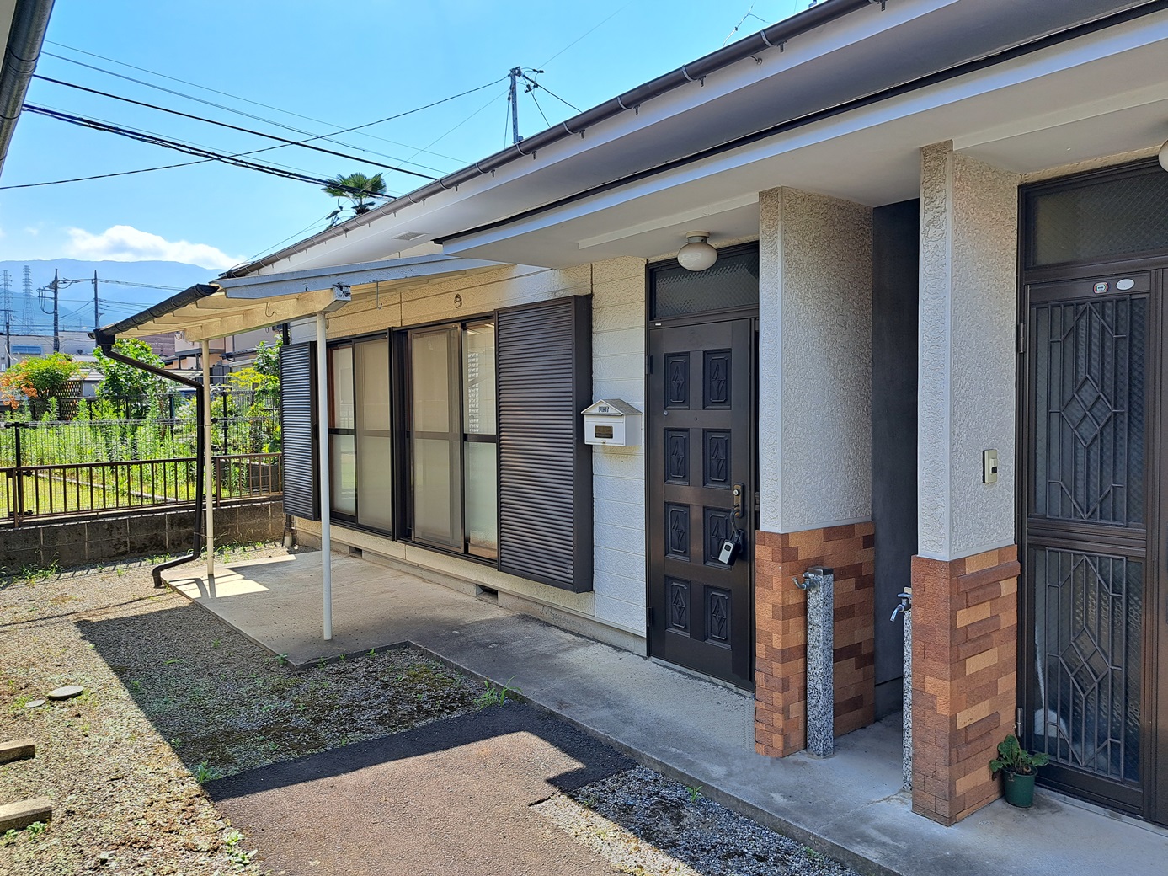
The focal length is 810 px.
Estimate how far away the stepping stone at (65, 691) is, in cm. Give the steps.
Endpoints: (47, 697), (82, 687)
True span ≈ 20.9 cm
Span in pixels = √((82 - 47)² + (697 - 687)²) = 36 px
Depth = focal length · true span / span in pixels = 810 · 20.9 / 36 = 470.2 cm
